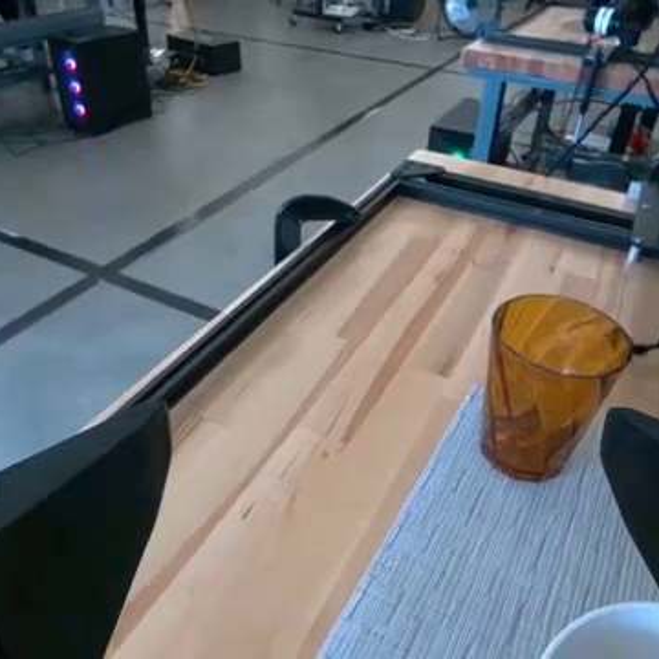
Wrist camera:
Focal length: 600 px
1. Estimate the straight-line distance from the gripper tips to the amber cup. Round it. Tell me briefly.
The gap is 37 cm.
